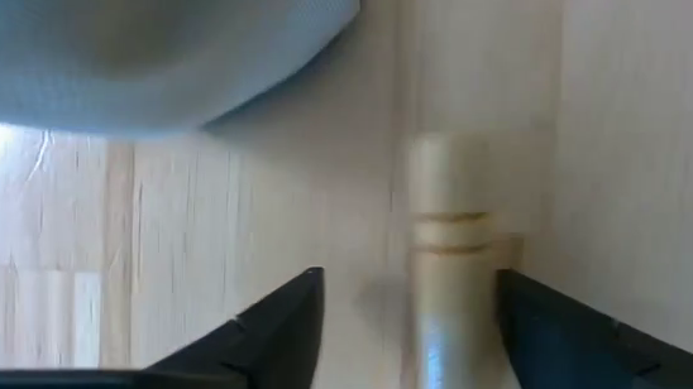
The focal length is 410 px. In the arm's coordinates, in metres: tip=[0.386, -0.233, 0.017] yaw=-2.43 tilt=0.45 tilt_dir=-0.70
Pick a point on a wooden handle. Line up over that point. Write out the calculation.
Wooden handle: pixel (453, 272)
Where the gripper would land: (408, 292)
Gap right in the picture ~ 0.011 m
Gap up in the picture ~ 0.005 m
Picture right, in the arm's axes = (cos(yaw), sin(yaw)) = (cos(-2.43), sin(-2.43)) = (-0.757, -0.653)
Picture up, in the arm's axes = (-sin(yaw), cos(yaw)) = (0.653, -0.757)
Move = gap right * picture right + gap up * picture up = 0.011 * (-0.757, -0.653) + 0.005 * (0.653, -0.757) = (-0.005, -0.011) m
Goal = tip + move = (0.386, -0.233) + (-0.005, -0.011) = (0.381, -0.244) m
Length of the move = sqrt((-0.005)**2 + (-0.011)**2) = 0.012 m
Lined up before moving (within 0.02 m)? 0.012 < 0.02, so yes
